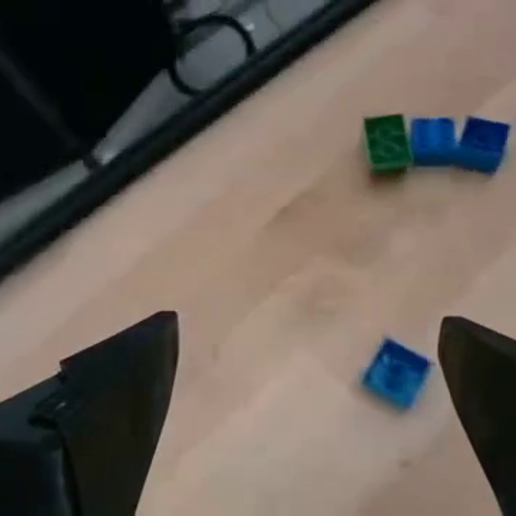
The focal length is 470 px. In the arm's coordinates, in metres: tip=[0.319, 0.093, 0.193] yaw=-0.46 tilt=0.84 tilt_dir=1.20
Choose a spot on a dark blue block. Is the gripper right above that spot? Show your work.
Dark blue block: at (433, 142)
Spot straight below the gripper: (321, 442)
Gap right in the image ≈ 0.095 m
Gap up in the image ≈ 0.207 m
Image right, in the arm's axes = (cos(yaw), sin(yaw)) = (cos(-0.46), sin(-0.46)) = (0.896, -0.444)
Image up, in the arm's axes = (-sin(yaw), cos(yaw)) = (0.444, 0.896)
Move = gap right × image right + gap up × image up = 0.095 × (0.896, -0.444) + 0.207 × (0.444, 0.896) = (0.177, 0.143) m
New position = tip + move = (0.319, 0.093) + (0.177, 0.143) = (0.496, 0.236) m
Distance to move = √(0.177² + 0.143²) = 0.228 m
Lined up (within 0.02 m)? 0.228 ≥ 0.02, so no
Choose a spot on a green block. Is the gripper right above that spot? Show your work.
Green block: at (386, 128)
Spot straight below the gripper: (321, 442)
Gap right in the image ≈ 0.062 m
Gap up in the image ≈ 0.222 m
Image right, in the arm's axes = (cos(yaw), sin(yaw)) = (cos(-0.46), sin(-0.46)) = (0.896, -0.444)
Image up, in the arm's axes = (-sin(yaw), cos(yaw)) = (0.444, 0.896)
Move = gap right × image right + gap up × image up = 0.062 × (0.896, -0.444) + 0.222 × (0.444, 0.896) = (0.154, 0.171) m
New position = tip + move = (0.319, 0.093) + (0.154, 0.171) = (0.473, 0.264) m
Distance to move = √(0.154² + 0.171²) = 0.230 m
Lined up (within 0.02 m)? 0.230 ≥ 0.02, so no
